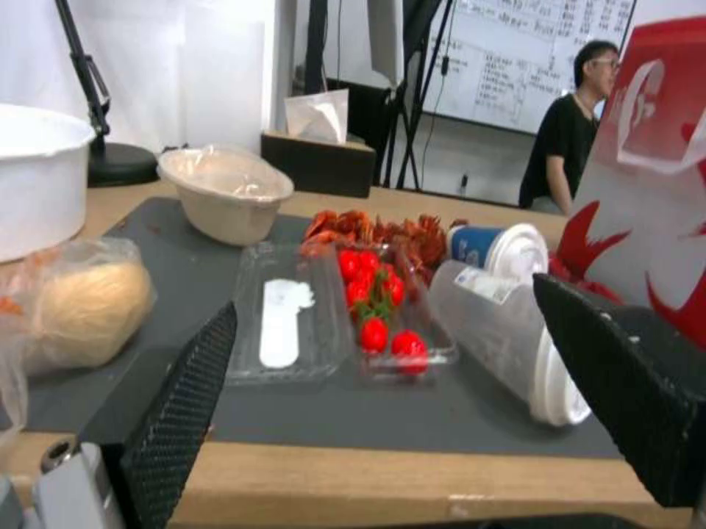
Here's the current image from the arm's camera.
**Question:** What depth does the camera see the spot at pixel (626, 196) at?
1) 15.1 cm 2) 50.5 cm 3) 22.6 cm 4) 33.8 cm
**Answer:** 2)

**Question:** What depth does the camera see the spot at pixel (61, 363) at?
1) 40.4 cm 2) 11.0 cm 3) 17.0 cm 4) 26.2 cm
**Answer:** 4)

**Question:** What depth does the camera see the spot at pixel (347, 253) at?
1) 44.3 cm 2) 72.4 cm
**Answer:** 1)

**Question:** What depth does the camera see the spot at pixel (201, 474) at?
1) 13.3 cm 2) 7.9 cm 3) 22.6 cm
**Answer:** 3)

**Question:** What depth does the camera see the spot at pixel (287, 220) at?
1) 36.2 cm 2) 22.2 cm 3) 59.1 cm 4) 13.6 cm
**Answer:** 3)

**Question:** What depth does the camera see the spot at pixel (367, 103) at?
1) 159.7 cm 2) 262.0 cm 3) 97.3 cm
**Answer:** 2)

